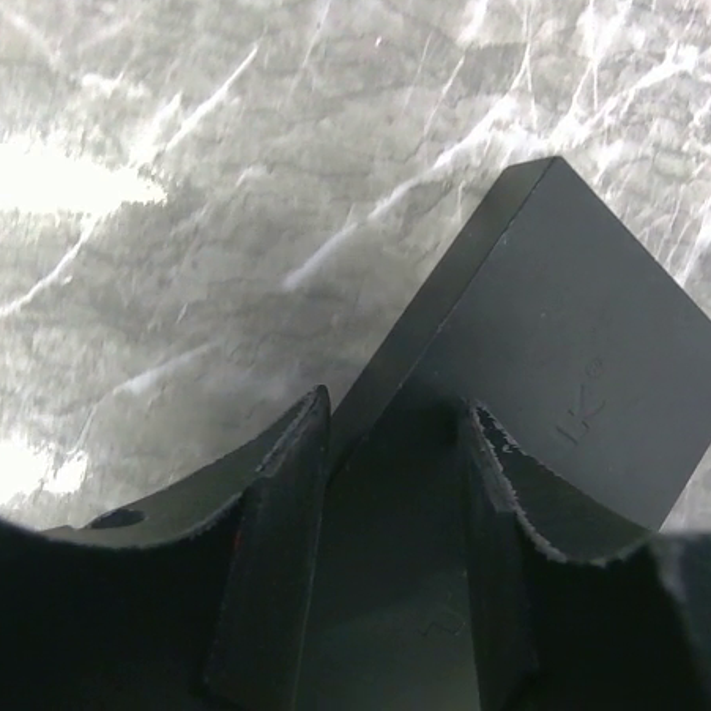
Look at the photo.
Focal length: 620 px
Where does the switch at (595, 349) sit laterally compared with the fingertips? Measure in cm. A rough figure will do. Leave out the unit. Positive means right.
5

